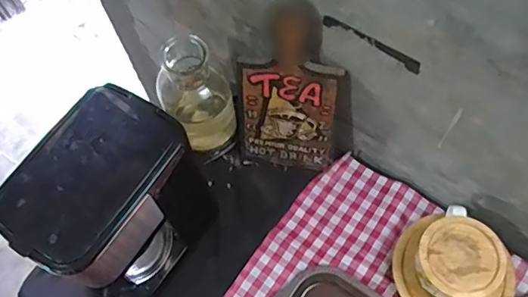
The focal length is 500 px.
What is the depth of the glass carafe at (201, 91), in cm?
74.5
